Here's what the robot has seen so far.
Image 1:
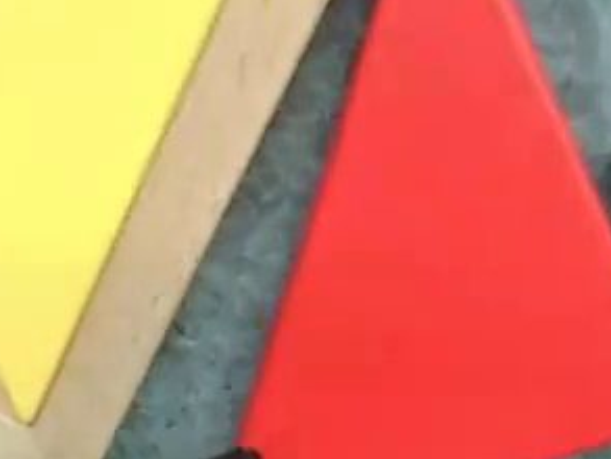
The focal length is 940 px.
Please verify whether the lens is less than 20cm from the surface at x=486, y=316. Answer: yep
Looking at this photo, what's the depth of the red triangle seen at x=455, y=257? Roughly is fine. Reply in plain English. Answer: 11cm from the camera.
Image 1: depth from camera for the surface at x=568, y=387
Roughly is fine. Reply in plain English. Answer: 11cm, roughly.
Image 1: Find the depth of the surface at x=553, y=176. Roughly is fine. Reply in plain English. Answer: Its depth is about 10cm.
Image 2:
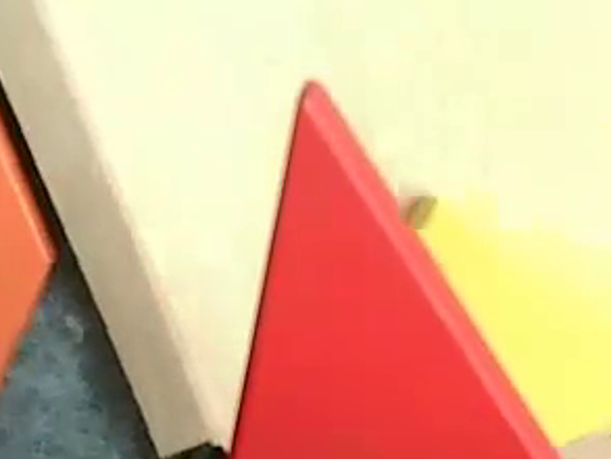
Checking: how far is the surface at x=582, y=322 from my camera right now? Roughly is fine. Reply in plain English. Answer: 16cm, roughly.
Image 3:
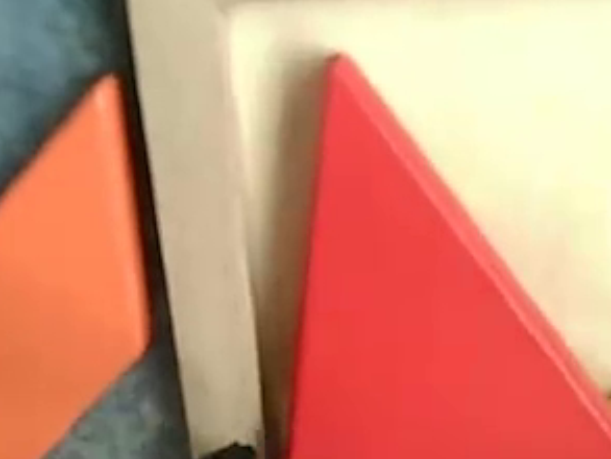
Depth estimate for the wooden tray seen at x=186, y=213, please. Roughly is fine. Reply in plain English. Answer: Close to 11cm.
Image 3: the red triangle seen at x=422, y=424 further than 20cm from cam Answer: nope
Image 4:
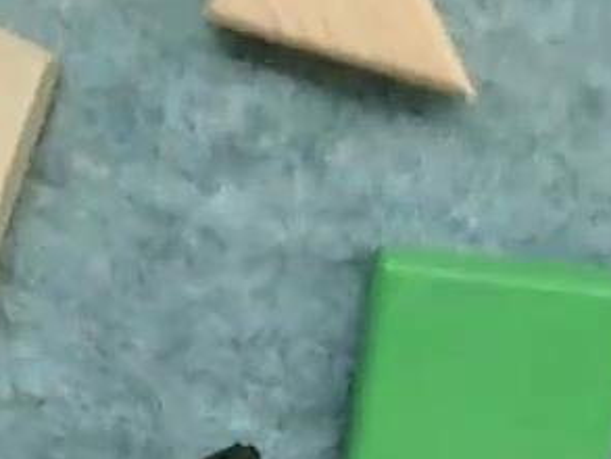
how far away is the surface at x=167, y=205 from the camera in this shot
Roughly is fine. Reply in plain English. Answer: It's about 13cm away.
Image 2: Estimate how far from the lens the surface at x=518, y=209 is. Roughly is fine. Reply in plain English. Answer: Looks like 16cm.
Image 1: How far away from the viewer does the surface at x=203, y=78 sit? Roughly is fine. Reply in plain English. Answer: It's 10cm away.
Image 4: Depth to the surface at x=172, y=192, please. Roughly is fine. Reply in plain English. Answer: 13cm or so.
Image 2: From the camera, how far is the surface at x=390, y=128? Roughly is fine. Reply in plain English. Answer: Depth: 16cm.
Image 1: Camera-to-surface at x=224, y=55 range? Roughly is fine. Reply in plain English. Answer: Roughly 10cm.
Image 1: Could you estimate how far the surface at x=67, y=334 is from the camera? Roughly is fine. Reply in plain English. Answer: Looks like 11cm.
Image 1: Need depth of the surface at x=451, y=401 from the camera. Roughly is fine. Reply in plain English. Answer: The camera is 11cm from the surface at x=451, y=401.
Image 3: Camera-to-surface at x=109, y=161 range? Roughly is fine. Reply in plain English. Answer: Estimated at 11cm.
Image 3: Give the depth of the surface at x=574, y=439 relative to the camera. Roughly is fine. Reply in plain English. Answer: Its depth is about 11cm.
